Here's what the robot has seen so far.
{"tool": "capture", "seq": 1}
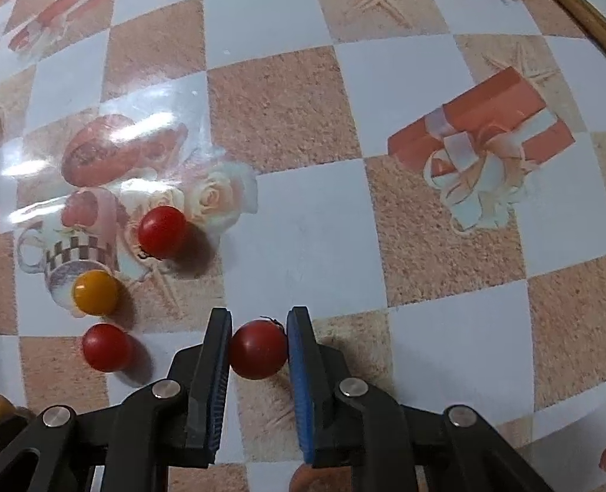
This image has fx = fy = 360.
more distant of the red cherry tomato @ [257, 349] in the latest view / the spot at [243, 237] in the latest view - The spot at [243, 237] in the latest view
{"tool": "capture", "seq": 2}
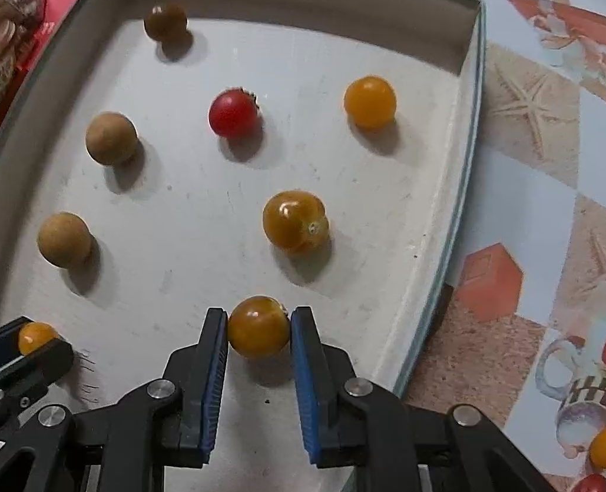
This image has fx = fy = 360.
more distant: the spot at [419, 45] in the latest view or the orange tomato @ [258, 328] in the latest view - The spot at [419, 45] in the latest view
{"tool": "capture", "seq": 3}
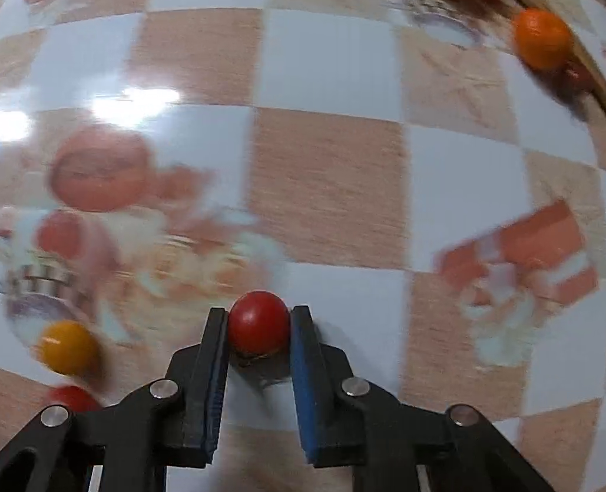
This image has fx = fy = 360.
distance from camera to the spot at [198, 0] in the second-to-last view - 16.4 cm
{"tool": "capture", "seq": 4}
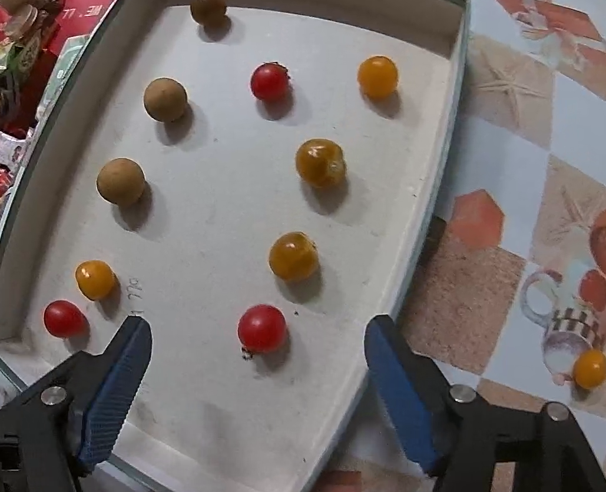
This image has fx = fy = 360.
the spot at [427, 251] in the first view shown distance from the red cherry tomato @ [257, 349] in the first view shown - 7.9 cm
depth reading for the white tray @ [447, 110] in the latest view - 15.5 cm
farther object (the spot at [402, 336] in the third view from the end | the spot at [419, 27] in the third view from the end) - The spot at [419, 27] in the third view from the end
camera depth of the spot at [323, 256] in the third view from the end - 14.1 cm
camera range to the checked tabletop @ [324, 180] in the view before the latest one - 14.1 cm
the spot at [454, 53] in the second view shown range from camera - 14.7 cm
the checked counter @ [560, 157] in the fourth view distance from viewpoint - 16.7 cm
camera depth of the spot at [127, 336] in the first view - 14.3 cm
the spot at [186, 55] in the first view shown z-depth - 16.9 cm
